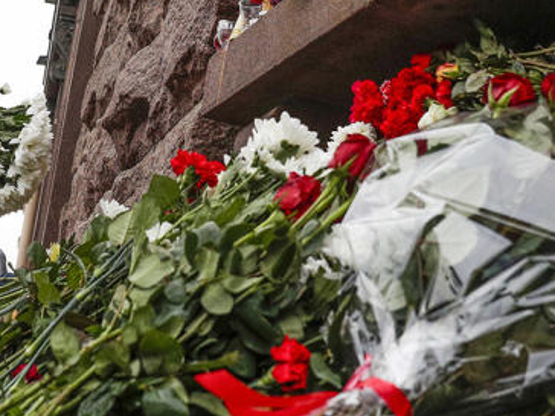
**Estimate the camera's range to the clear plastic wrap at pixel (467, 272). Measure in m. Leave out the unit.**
1.350

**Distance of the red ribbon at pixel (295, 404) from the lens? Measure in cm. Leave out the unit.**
132.4

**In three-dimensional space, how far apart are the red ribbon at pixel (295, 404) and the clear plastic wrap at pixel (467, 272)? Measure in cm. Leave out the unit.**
22.4

